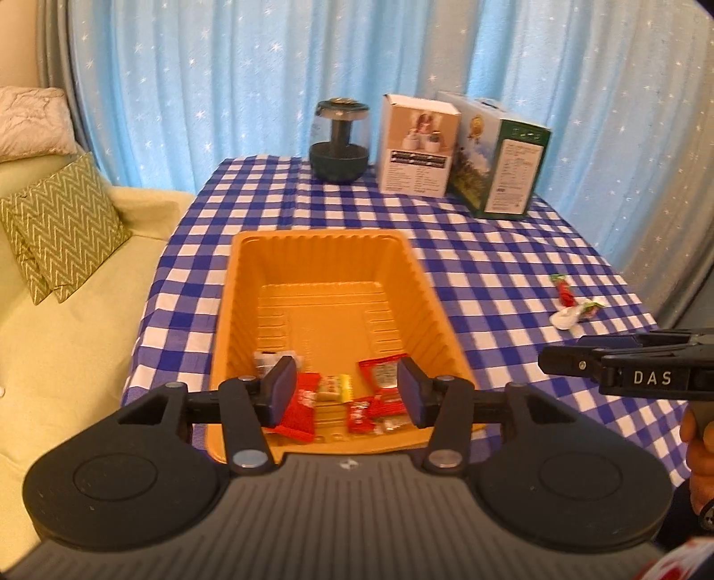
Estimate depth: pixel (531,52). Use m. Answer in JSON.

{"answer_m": 0.596}

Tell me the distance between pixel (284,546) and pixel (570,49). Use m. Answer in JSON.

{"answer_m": 1.089}

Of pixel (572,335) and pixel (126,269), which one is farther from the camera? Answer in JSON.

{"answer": "pixel (126,269)"}

